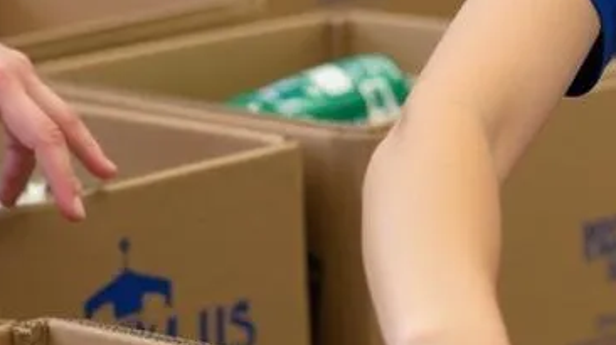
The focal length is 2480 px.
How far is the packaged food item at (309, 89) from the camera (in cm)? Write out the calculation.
Endpoints: (229, 102), (405, 102)
Physical span ≈ 16.1 cm
Span in the image = 405 − 229 = 176 px
Distance = focal length × physical span / span in the image = 2480 × 16.1 / 176 = 226.9 cm
